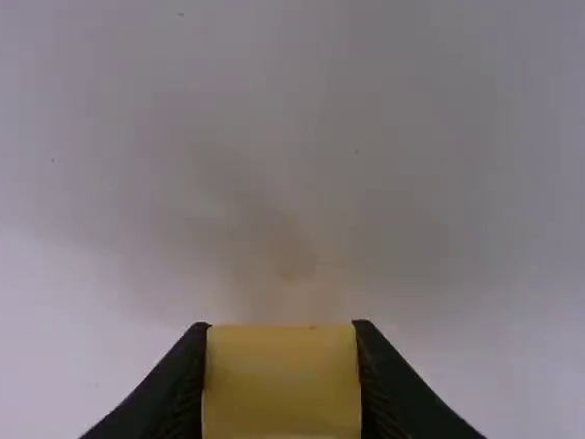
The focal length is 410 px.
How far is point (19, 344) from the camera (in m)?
0.160
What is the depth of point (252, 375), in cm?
8.1
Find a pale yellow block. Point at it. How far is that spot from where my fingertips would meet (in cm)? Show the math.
Where the fingertips would meet: at (286, 344), depth ≈ 9.5 cm
Pale yellow block: at (277, 381), depth ≈ 8.0 cm
Ahead = object depth − fingertip depth = 8.0 − 9.5 = -1.5 cm
Right of the fingertips ≈ -0.2 cm
Down from the fingertips ≈ 0.2 cm
Straight-line distance = √(ahead² + right² + down²) = √((-1.5)² + (-0.2)² + 0.2²) = 1.5 cm
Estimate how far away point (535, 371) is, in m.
0.120
